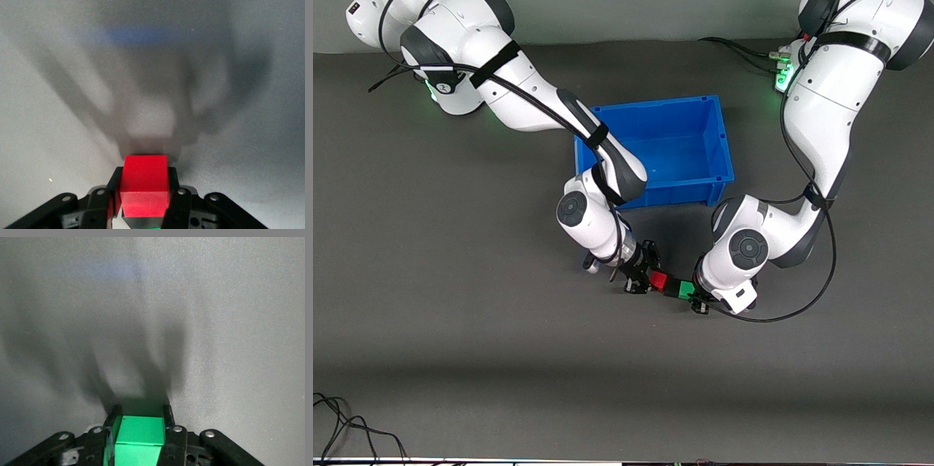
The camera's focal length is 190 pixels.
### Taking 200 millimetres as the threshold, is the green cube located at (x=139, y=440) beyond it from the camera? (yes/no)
No

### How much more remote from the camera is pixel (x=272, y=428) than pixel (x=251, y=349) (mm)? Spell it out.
Twenty-four millimetres

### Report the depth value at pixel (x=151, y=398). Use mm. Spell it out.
One hundred fifty-three millimetres

